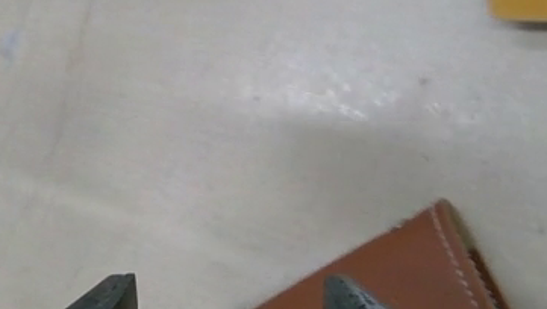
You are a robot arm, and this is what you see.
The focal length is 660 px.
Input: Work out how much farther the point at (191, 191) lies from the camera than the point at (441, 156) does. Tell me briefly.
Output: My estimate is 4.9 cm.
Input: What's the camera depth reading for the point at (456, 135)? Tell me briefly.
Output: It's about 20.4 cm away.
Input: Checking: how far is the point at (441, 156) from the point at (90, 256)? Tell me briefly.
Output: ~15.8 cm
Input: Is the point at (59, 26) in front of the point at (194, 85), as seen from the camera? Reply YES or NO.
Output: NO.
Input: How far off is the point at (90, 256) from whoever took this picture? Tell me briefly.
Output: Approximately 28.1 cm.
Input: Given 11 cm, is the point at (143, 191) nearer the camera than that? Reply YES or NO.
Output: NO.
